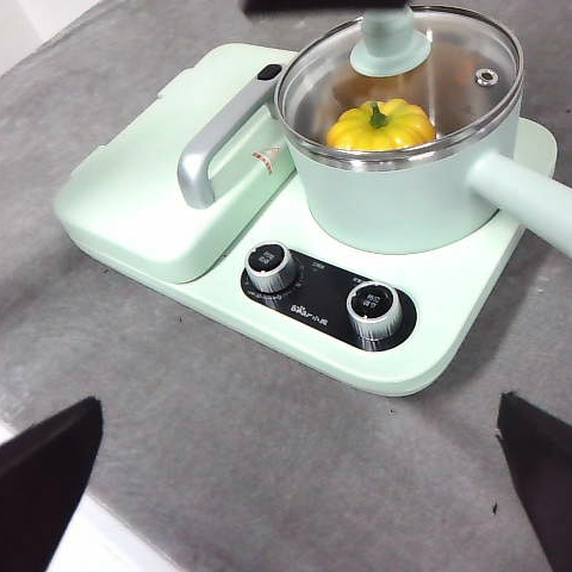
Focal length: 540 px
Am I to the right of the pumpkin located at [380, 124], meaning I should slide left?
=> nope
Am I to the right of the small steamer located at [410, 200], meaning I should slide left?
=> nope
Is the pumpkin located at [380, 124] higher or lower than the gripper's aim point in the wrist camera, and by what distance? Reply in plain English.
=> Go 1.6 in up.
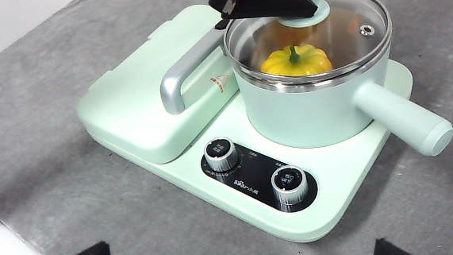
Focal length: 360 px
Am I to the right of the small steamer located at [314, 112], meaning I should slide left?
=> nope
Am I to the right of the pumpkin located at [297, 60], meaning I should slide left?
=> nope
Is the pumpkin located at [297, 60] higher or lower than the gripper's aim point in the wrist camera, and by what distance? Reply in plain English.
=> Go 1.5 in up.
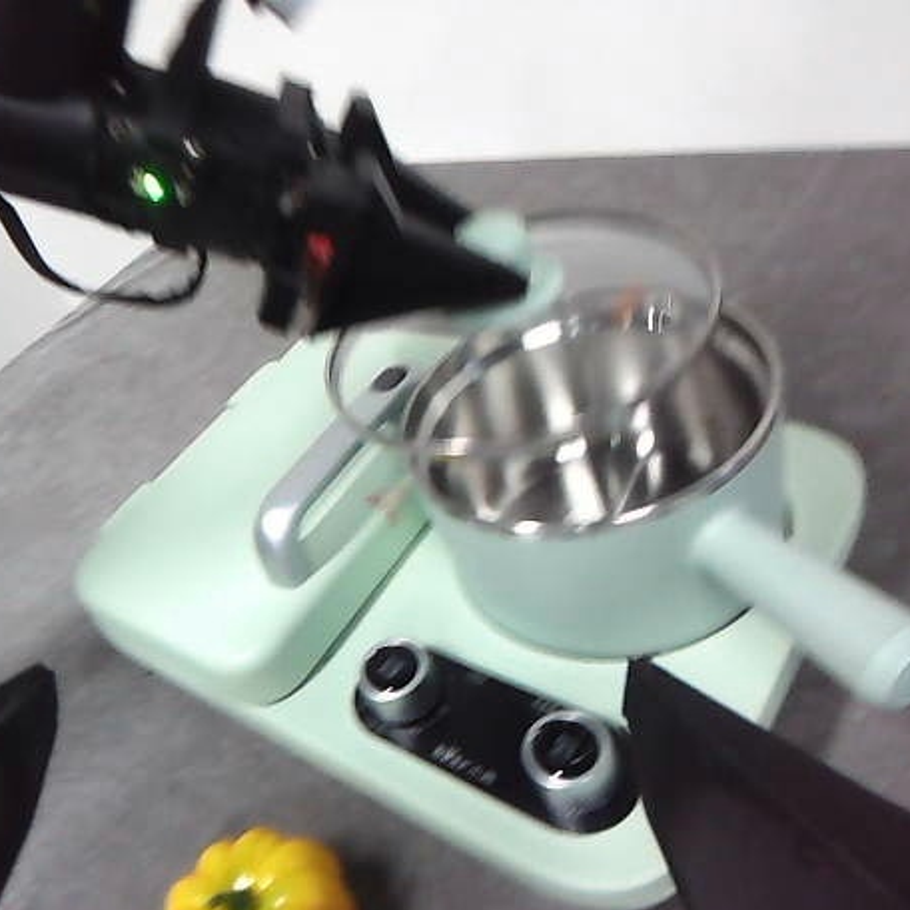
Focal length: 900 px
Am I to the right of the pumpkin located at [258, 901], meaning I should slide left?
=> yep
Is the pumpkin located at [258, 901] higher or lower than the gripper's aim point in the wrist camera, and by what distance? Reply in plain English.
=> Go 8.7 in down.
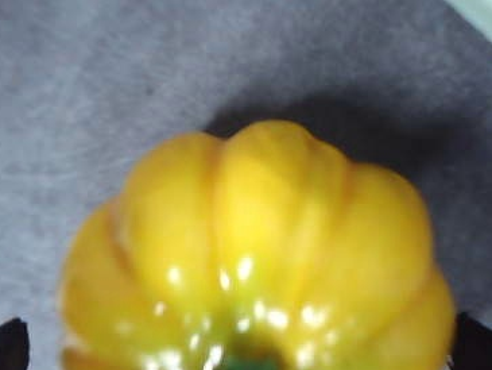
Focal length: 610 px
Is the yellow-orange ribbed pumpkin located at [255, 301] higher or lower than the gripper's aim point in the wrist camera, and by what distance? Reply in plain English.
=> Go 0.7 in up.
